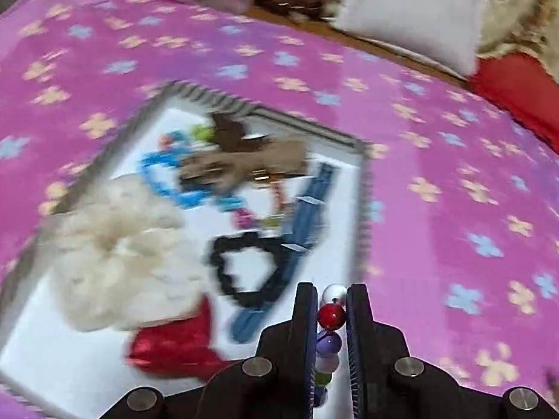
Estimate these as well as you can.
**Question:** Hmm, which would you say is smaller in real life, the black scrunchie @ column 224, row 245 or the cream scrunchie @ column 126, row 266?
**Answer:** black scrunchie

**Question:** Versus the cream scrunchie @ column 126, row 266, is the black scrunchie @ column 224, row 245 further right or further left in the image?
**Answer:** right

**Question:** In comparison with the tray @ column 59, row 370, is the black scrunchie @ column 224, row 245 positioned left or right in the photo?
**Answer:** right

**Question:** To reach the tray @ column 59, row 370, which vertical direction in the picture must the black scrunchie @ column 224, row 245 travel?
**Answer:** down

